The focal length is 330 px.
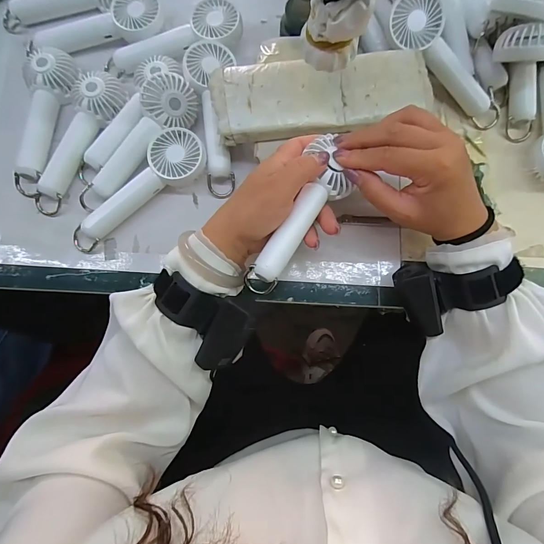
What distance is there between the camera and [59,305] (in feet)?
2.23

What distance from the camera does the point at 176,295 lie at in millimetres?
282

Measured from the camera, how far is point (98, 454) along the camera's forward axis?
0.850ft

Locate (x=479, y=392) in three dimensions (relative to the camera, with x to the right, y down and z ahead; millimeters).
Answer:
(193, 112, 309)

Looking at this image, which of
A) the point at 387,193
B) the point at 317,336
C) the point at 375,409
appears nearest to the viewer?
the point at 387,193

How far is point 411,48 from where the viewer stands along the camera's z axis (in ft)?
1.14

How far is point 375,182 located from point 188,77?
0.767 feet

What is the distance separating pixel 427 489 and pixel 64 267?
38.2cm

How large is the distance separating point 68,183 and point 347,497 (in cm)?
39.3

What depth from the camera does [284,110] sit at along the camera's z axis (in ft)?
1.07

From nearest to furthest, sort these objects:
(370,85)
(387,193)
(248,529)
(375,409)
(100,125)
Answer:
(248,529)
(387,193)
(370,85)
(100,125)
(375,409)

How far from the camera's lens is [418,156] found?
0.814 feet

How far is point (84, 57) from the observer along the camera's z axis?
38.5 centimetres

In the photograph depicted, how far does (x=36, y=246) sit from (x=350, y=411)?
18.50 inches

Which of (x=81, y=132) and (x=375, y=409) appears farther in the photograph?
(x=375, y=409)

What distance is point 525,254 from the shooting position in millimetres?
352

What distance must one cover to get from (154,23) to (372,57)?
0.810ft

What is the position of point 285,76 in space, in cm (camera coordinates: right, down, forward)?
(1.4, -19.7, 33.1)

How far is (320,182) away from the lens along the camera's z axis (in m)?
0.29

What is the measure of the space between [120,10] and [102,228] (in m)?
0.25

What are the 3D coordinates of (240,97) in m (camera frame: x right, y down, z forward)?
(-0.031, -0.172, 0.325)

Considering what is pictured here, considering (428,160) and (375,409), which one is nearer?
(428,160)

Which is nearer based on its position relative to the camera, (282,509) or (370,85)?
(282,509)
